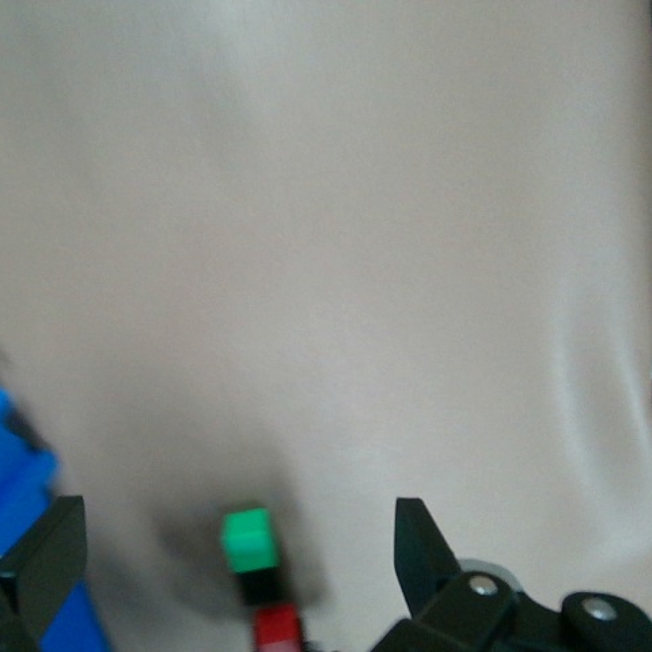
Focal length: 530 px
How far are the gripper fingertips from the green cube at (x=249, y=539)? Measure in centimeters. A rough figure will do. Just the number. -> 27
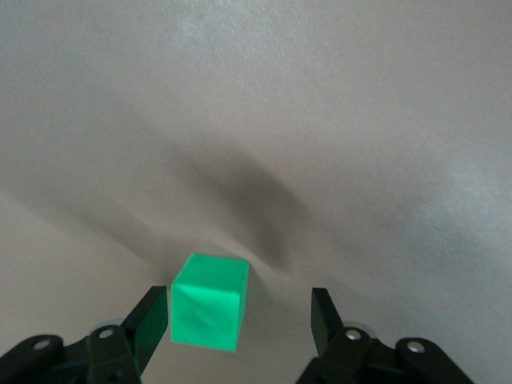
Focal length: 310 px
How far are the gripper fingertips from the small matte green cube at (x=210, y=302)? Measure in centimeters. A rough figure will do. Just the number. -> 3
